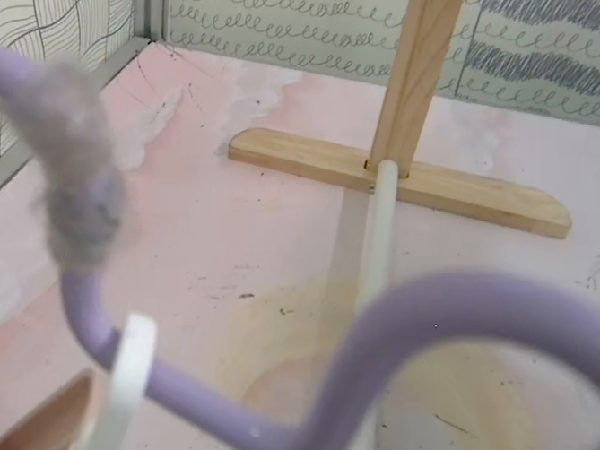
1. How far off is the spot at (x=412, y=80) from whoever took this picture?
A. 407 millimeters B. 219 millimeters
A
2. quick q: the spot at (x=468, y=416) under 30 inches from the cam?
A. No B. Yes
B
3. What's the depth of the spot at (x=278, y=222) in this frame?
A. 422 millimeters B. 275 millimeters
A
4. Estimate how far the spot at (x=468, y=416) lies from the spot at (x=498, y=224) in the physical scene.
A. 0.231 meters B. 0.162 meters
B
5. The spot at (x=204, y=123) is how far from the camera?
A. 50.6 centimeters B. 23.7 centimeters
A
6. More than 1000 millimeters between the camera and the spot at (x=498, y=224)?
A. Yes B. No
B
